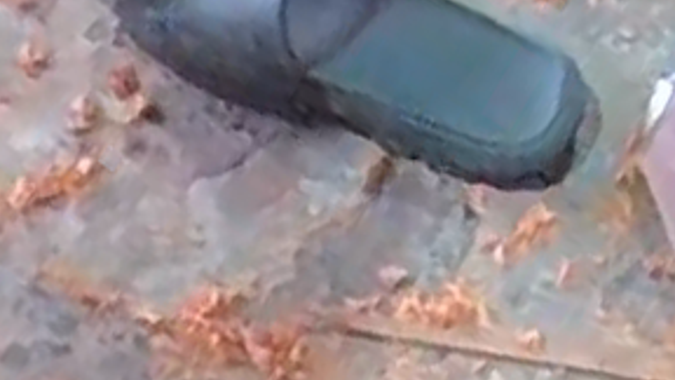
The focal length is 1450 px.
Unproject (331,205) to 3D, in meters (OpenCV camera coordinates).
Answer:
(-0.003, 0.008, 0.734)

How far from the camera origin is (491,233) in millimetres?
724

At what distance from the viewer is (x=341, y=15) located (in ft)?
2.388

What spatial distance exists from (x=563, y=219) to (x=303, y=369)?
0.152 metres

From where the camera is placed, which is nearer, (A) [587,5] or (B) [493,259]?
(B) [493,259]

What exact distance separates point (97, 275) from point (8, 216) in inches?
2.29

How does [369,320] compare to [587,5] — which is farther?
[587,5]

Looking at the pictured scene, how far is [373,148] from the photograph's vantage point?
74.6cm

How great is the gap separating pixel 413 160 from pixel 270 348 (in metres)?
0.126

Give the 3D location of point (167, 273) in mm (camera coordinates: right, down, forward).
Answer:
(-82, 40, 714)

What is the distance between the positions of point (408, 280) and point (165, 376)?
4.91 inches

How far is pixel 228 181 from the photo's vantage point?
2.436 ft

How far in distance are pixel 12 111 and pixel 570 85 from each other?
0.289 m

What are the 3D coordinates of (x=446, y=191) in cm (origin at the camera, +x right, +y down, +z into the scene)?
(5.6, 0.1, 73.8)

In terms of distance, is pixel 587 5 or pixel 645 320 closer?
pixel 645 320

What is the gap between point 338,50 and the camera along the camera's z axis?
724 mm

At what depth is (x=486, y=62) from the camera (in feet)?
2.383

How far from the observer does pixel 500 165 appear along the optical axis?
0.735 meters

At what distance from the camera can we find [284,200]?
0.739 m

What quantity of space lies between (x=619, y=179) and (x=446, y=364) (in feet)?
0.434

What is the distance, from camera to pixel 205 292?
0.710 m
